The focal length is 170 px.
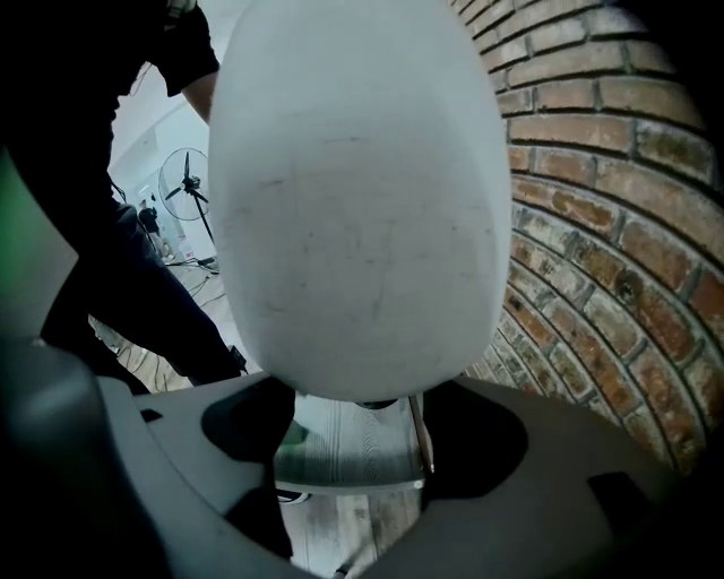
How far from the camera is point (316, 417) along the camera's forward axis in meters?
0.272

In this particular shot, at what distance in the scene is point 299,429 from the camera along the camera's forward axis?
10.01 inches

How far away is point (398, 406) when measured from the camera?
277mm

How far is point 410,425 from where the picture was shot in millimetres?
246

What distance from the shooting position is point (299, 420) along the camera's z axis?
26.9 cm

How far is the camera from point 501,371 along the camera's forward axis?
351mm

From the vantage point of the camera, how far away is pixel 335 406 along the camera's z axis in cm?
28.9

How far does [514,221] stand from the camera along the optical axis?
277 mm

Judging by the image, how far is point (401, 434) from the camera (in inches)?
9.29
